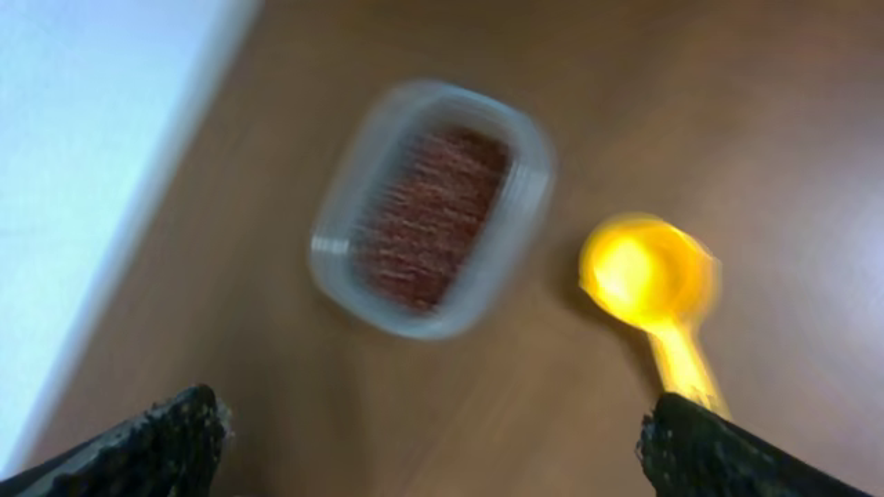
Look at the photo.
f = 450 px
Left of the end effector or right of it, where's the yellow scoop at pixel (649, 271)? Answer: right
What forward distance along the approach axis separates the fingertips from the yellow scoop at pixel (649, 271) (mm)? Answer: roughly 195 mm
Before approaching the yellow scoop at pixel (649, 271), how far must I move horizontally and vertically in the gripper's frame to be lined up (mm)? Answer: 140 mm right, 67 mm down
